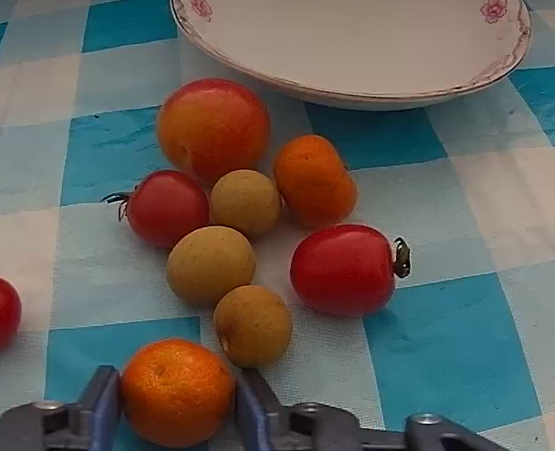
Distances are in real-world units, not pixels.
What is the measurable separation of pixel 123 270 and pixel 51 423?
106 mm

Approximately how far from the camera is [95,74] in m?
0.262

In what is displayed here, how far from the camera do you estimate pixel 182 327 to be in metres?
0.179

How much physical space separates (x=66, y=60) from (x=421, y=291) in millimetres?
220

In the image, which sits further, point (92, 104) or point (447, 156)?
point (92, 104)

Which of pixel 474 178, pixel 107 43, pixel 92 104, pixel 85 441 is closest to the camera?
pixel 85 441

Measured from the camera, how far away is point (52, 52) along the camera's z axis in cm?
27.6

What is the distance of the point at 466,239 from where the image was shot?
0.198m

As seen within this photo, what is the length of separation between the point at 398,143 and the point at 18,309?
0.167m

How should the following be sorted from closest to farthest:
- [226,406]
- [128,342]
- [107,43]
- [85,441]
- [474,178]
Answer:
[85,441] < [226,406] < [128,342] < [474,178] < [107,43]

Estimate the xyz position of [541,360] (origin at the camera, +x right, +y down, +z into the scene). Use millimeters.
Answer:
(94, 44, 167)

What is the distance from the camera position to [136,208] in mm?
188

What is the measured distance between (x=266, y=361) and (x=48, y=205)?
0.116 meters

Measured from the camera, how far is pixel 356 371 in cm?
16.9

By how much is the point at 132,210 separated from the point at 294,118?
9.0 centimetres

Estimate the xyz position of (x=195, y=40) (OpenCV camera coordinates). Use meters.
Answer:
(-0.033, -0.080, 0.219)

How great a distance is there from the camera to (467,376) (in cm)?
16.6

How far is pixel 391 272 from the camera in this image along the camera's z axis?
0.554 feet

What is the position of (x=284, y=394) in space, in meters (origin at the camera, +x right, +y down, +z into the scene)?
(0.003, 0.053, 0.165)

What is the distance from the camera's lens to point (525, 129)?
23.1 cm

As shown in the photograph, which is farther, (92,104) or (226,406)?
(92,104)

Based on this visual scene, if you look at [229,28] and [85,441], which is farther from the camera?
[229,28]

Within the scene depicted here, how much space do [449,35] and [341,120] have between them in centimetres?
8.5
